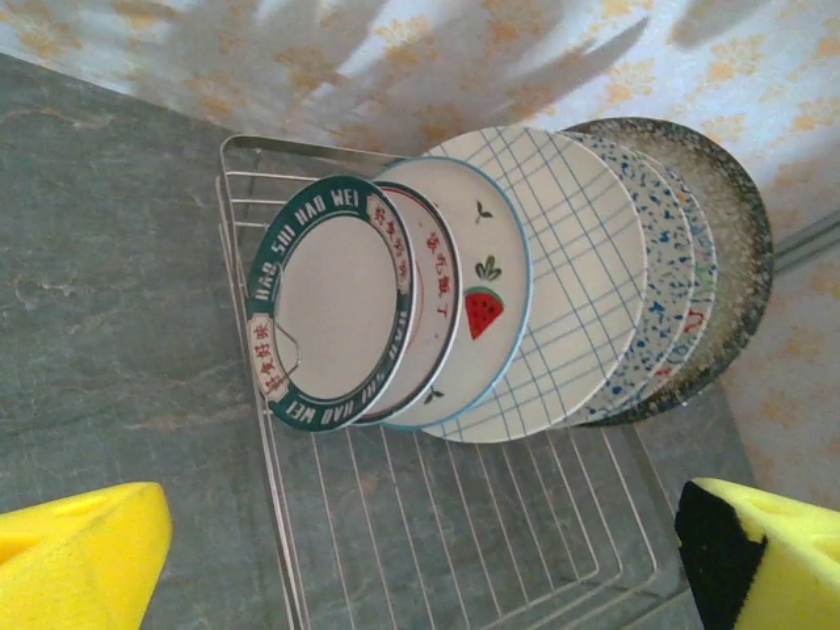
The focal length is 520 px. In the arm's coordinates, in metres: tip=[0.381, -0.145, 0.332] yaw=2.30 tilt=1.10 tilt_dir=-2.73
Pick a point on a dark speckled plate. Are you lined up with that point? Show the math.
Dark speckled plate: pixel (738, 217)
Spot straight below the gripper: (173, 598)
Offset right in the picture: about 0.302 m
Offset up in the picture: about 0.245 m
Picture right, in the arm's axes = (cos(yaw), sin(yaw)) = (cos(2.30), sin(2.30)) = (-0.666, 0.746)
Picture up, in the arm's axes = (-sin(yaw), cos(yaw)) = (-0.746, -0.666)
Move = offset right * picture right + offset up * picture up = 0.302 * (-0.666, 0.746) + 0.245 * (-0.746, -0.666) = (-0.384, 0.062) m
Goal = tip + move = (0.381, -0.145) + (-0.384, 0.062) = (-0.003, -0.083) m
Distance to move = sqrt((-0.384)^2 + 0.062^2) = 0.389 m
Lined up (within 0.02 m)? 0.389 >= 0.02, so no
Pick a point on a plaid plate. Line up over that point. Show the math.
Plaid plate: pixel (584, 276)
Spot straight below the gripper: (173, 598)
Offset right in the picture: about 0.205 m
Offset up in the picture: about 0.201 m
Picture right, in the arm's axes = (cos(yaw), sin(yaw)) = (cos(2.30), sin(2.30)) = (-0.666, 0.746)
Picture up, in the arm's axes = (-sin(yaw), cos(yaw)) = (-0.746, -0.666)
Move = offset right * picture right + offset up * picture up = 0.205 * (-0.666, 0.746) + 0.201 * (-0.746, -0.666) = (-0.286, 0.019) m
Goal = tip + move = (0.381, -0.145) + (-0.286, 0.019) = (0.095, -0.126) m
Distance to move = sqrt((-0.286)^2 + 0.019^2) = 0.287 m
Lined up before the move (within 0.02 m)? 0.287 >= 0.02, so no
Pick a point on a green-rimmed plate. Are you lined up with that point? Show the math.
Green-rimmed plate: pixel (335, 302)
Spot straight below the gripper: (173, 598)
Offset right in the picture: about 0.053 m
Offset up in the picture: about 0.183 m
Picture right, in the arm's axes = (cos(yaw), sin(yaw)) = (cos(2.30), sin(2.30)) = (-0.666, 0.746)
Picture up, in the arm's axes = (-sin(yaw), cos(yaw)) = (-0.746, -0.666)
Move = offset right * picture right + offset up * picture up = 0.053 * (-0.666, 0.746) + 0.183 * (-0.746, -0.666) = (-0.172, -0.082) m
Goal = tip + move = (0.381, -0.145) + (-0.172, -0.082) = (0.209, -0.227) m
Distance to move = sqrt((-0.172)^2 + (-0.082)^2) = 0.191 m
Lined up (within 0.02 m)? 0.191 >= 0.02, so no
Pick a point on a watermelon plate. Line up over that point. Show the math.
Watermelon plate: pixel (488, 256)
Spot straight below the gripper: (173, 598)
Offset right in the picture: about 0.136 m
Offset up in the picture: about 0.206 m
Picture right, in the arm's axes = (cos(yaw), sin(yaw)) = (cos(2.30), sin(2.30)) = (-0.666, 0.746)
Picture up, in the arm's axes = (-sin(yaw), cos(yaw)) = (-0.746, -0.666)
Move = offset right * picture right + offset up * picture up = 0.136 * (-0.666, 0.746) + 0.206 * (-0.746, -0.666) = (-0.244, -0.036) m
Goal = tip + move = (0.381, -0.145) + (-0.244, -0.036) = (0.137, -0.181) m
Distance to move = sqrt((-0.244)^2 + (-0.036)^2) = 0.247 m
Lined up before the move (within 0.02 m)? 0.247 >= 0.02, so no
